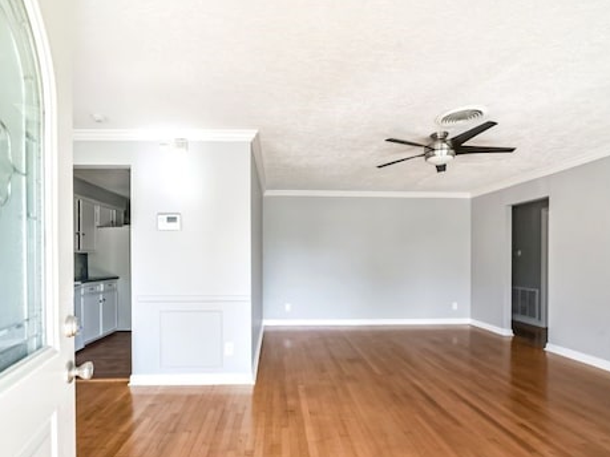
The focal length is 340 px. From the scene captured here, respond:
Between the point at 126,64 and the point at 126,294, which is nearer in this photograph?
the point at 126,64

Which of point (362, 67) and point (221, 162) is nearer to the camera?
point (362, 67)

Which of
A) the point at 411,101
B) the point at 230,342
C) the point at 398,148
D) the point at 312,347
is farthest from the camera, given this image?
the point at 312,347

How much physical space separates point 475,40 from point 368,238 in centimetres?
432

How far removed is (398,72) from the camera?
88.1 inches

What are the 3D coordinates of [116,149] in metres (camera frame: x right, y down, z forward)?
(-1.81, -0.75, 3.19)

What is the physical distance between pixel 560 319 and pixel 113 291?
6284 millimetres

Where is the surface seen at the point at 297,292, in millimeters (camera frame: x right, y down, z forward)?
(-158, 1147, 5849)

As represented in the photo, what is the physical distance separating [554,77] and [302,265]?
4.25 metres

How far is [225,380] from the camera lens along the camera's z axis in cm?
312

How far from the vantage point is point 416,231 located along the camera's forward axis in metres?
6.21

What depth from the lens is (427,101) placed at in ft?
8.70

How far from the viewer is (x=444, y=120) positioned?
295cm

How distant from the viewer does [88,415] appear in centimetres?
246

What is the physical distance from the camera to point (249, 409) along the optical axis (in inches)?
102

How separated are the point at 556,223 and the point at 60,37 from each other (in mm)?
5197

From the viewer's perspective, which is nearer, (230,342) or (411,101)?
(411,101)

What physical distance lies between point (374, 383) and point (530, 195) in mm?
3537

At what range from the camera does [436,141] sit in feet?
10.6

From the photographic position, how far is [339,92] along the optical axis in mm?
2462

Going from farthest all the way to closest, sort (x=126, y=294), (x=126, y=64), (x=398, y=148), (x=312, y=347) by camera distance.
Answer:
(x=126, y=294), (x=312, y=347), (x=398, y=148), (x=126, y=64)

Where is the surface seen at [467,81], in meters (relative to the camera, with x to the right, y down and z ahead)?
(1.06, -0.96, 2.37)

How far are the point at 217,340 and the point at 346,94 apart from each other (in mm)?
2422
